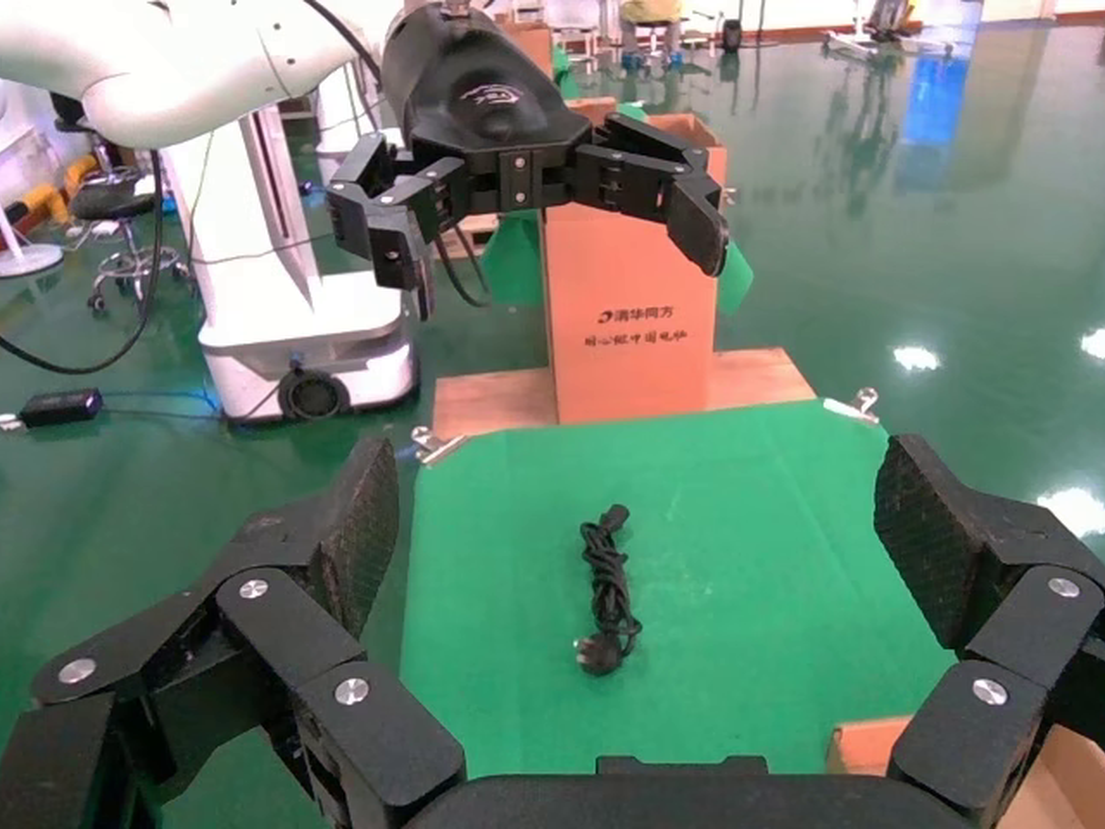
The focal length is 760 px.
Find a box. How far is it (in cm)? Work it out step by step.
Location: (632, 297)
Opposite edges: (548, 314), (713, 314)
Size in the image = 713 − 548 = 165 px
Real size ≈ 39.8 cm
Depth = focal length × real size ÷ size in the image = 760 × 39.8 ÷ 165 = 183.3 cm
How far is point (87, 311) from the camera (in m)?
2.988
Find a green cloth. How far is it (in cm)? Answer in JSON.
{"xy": [784, 648], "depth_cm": 69.7}
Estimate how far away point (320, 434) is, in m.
2.237
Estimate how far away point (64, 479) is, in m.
2.093
